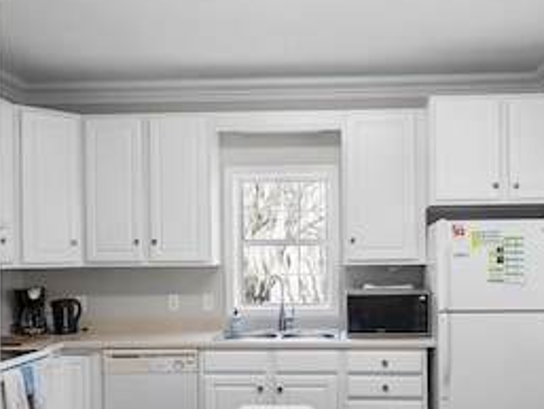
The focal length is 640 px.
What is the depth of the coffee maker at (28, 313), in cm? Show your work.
Opposite edges: (31, 286), (31, 335)
Actual size: about 34.8 cm
Size in the image = 335 - 286 = 49 px
Depth = focal length * actual size / size in the image = 640 * 34.8 / 49 = 454.5 cm
